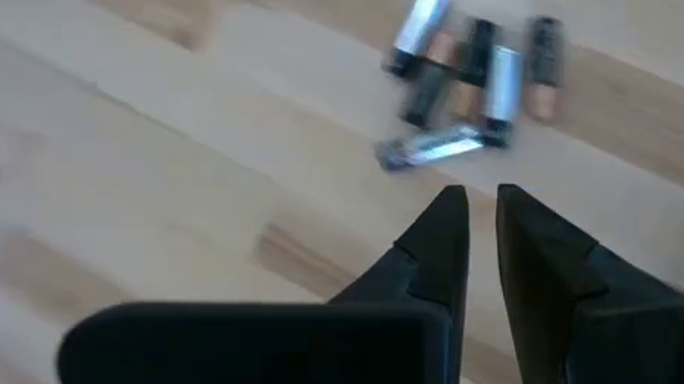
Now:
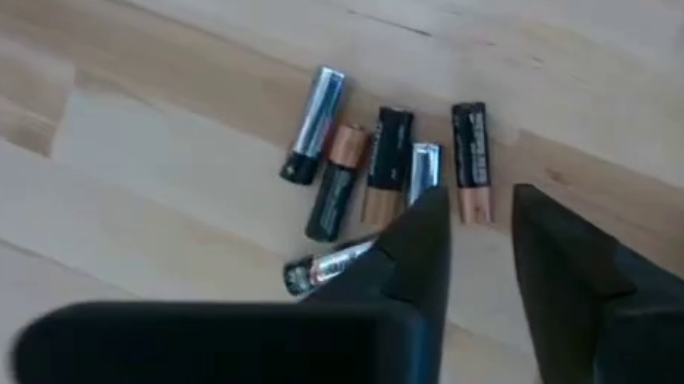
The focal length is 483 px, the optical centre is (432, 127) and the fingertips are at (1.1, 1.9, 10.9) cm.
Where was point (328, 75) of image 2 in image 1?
out of view
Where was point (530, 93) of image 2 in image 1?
[596, 17]
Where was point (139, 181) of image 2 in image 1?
[266, 75]
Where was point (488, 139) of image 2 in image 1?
[559, 52]
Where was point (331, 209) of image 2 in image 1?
[424, 98]
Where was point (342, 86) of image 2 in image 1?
[439, 1]
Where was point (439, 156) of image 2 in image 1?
[518, 60]
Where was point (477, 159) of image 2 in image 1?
[550, 62]
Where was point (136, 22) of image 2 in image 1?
out of view
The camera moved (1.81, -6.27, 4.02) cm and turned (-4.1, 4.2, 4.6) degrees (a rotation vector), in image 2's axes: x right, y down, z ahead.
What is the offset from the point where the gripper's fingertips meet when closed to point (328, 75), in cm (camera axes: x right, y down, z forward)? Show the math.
Match in image 1: out of view, so can't triangulate
Estimated depth ~ 19.2 cm
Right of the camera = (x - centre x) * depth / focal length = (328 - 432) * 19.2 / 483 = -4.1 cm
Down from the camera = (y - centre y) * depth / focal length = (75 - 127) * 19.2 / 483 = -2.1 cm
Offset = (right, down, depth) - fingertips = (-4.1, -2.1, 19.2) - (1.1, 1.9, 10.9) = (-5.2, -4.0, 8.3) cm
Between the fingers? no
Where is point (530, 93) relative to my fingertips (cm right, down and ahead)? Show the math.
Match in image 1: (596, 17)
Lens distortion: small
With the camera's turn undone = (596, 17) rotated by (4.1, -4.2, -4.6) degrees = (550, -29)
Disparity in y = -29 - 93 = -122 px
Pixels from centre = -29 - 127 = -156 px
Depth = (focal length * move down - pixels from centre * move ahead) / disparity = (483 * (-6.27) - (-156) * 4.02) / (-122) = (-3028.41 - (-627.12)) / (-122) = -2401.29 / (-122) = 19.7 cm
Right of the camera = (x - centre x) * depth / focal length = (530 - 432) * 19.7 / 483 = 4.0 cm
Down from the camera = (y - centre y) * depth / focal length = (93 - 127) * 19.7 / 483 = -1.4 cm
Offset = (right, down, depth) - fingertips = (4.0, -1.4, 19.7) - (1.1, 1.9, 10.9) = (2.9, -3.3, 8.8) cm
Between the fingers? no
